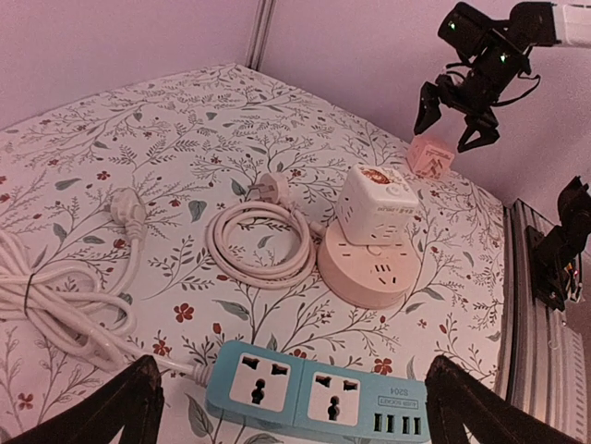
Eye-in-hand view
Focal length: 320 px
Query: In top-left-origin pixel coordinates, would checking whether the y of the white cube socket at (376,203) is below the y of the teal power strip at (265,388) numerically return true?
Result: yes
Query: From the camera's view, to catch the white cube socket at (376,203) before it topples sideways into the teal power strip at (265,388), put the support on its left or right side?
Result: left
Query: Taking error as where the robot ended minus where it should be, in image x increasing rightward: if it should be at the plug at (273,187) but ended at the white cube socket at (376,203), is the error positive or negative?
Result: positive
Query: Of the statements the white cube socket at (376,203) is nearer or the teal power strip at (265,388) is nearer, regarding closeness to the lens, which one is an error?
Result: the white cube socket is nearer
